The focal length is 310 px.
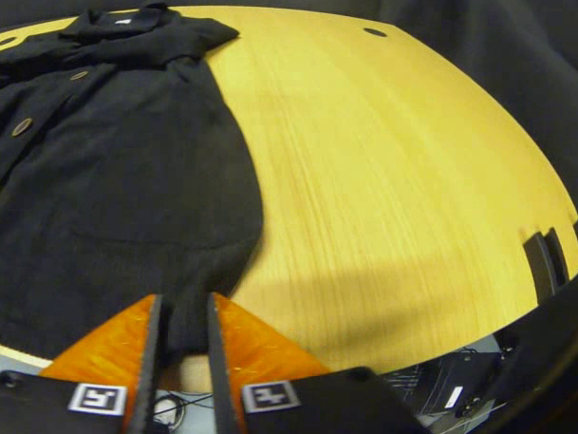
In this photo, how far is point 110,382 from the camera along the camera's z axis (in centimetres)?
6.9

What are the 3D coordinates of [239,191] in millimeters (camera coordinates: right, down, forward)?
(-31, -19, 199)

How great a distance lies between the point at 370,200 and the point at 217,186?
0.364 ft

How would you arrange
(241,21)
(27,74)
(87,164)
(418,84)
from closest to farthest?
1. (87,164)
2. (27,74)
3. (418,84)
4. (241,21)

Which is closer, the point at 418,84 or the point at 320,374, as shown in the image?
the point at 320,374

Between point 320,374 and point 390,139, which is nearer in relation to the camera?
point 320,374

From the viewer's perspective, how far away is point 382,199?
0.753 ft

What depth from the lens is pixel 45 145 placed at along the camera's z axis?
0.604 feet

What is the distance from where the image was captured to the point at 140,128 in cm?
21.7

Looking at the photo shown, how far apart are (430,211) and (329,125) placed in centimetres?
12.6

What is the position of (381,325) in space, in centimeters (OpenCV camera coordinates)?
(5.8, 6.8, 16.6)

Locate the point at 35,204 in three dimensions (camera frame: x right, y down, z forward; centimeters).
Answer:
(-16.4, -0.8, 15.6)

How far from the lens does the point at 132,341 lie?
3.68 inches

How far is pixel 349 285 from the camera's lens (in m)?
0.178

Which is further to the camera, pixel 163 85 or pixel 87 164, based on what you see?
pixel 163 85

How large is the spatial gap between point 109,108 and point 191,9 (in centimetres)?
49.2

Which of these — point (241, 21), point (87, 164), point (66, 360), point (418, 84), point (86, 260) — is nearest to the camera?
point (66, 360)

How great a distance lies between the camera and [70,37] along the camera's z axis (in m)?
0.269

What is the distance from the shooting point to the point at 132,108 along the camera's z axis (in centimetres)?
22.9

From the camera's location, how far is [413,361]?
156mm

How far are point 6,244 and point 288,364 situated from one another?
0.592ft

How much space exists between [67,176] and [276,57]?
32.1 centimetres

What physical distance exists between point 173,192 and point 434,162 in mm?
241
